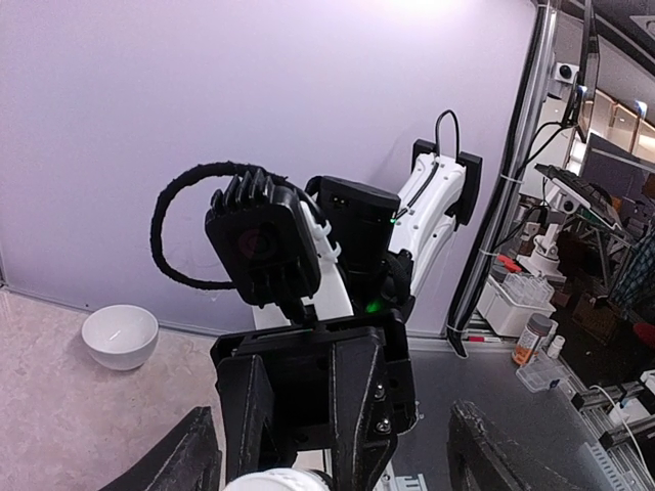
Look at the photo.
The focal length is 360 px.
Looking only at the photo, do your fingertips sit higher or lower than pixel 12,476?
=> Higher.
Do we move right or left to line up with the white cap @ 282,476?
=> Left.
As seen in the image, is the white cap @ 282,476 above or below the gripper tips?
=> Below.
